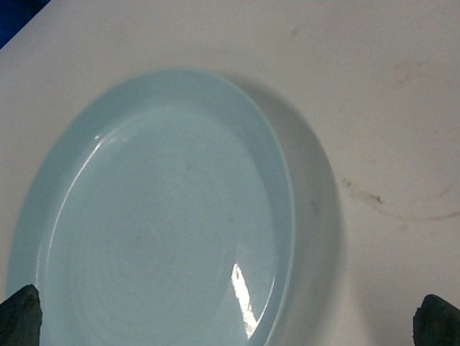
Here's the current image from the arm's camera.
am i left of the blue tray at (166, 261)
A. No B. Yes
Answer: A
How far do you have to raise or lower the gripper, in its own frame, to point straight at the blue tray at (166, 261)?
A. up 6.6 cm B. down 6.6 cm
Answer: B
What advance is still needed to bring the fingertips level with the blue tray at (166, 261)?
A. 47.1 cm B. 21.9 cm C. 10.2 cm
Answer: C
